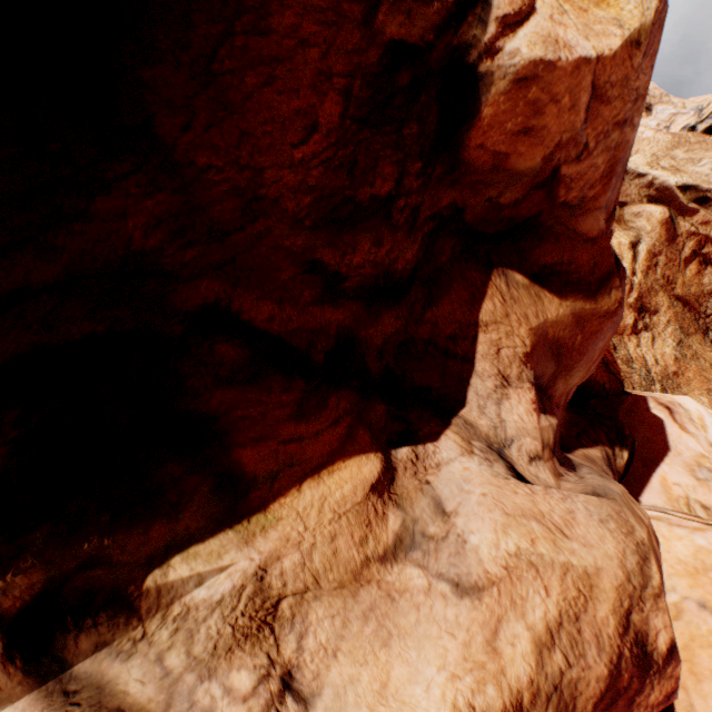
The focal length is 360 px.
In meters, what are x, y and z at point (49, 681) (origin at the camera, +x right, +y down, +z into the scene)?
(-1.89, 2.00, 2.19)

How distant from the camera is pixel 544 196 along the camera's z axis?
445 centimetres

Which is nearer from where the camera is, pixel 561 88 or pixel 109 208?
pixel 109 208

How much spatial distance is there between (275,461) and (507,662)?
2.24 meters

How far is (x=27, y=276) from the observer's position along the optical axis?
271cm

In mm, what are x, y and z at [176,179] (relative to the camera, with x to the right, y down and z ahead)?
(-1544, -1515, 3059)

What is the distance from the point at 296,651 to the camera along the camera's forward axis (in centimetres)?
235

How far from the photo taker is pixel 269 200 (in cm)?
337

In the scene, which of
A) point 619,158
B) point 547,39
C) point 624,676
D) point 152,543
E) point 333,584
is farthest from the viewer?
point 619,158

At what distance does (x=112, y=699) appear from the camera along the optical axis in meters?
2.02

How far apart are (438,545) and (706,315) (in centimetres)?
1882

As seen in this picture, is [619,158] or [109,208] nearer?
[109,208]

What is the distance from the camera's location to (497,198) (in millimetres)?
4305

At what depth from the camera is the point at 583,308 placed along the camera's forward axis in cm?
496

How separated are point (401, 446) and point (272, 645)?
174cm

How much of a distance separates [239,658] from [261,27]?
4.68 meters

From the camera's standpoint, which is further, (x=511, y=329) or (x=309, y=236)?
(x=511, y=329)

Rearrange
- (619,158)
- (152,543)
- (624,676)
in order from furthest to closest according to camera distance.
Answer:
(619,158) → (624,676) → (152,543)

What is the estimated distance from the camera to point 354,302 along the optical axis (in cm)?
391

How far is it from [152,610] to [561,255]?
19.0ft

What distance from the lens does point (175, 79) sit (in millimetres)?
2873

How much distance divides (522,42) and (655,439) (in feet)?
33.8

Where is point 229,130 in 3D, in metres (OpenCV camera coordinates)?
(-1.08, -1.93, 3.04)
